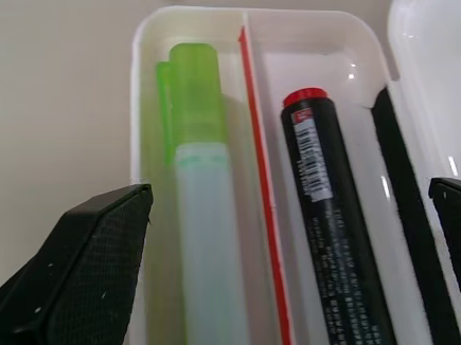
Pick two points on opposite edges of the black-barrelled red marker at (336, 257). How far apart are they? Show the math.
True size ≈ 1.7 cm
Opposite edges: (313, 264), (371, 248)
Size in the image = √((371 - 313)² + (264 - 248)²) = 60 px
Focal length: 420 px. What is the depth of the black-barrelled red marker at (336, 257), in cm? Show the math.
Distance = focal length × true size / size in the image = 420 × 1.7 / 60 = 11.9 cm
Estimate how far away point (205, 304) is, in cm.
10.3
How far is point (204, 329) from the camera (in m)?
0.101
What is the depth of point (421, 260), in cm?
13.0
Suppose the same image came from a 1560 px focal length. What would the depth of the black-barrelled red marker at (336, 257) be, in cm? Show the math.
Distance = focal length × true size / size in the image = 1560 × 1.7 / 60 = 44.2 cm
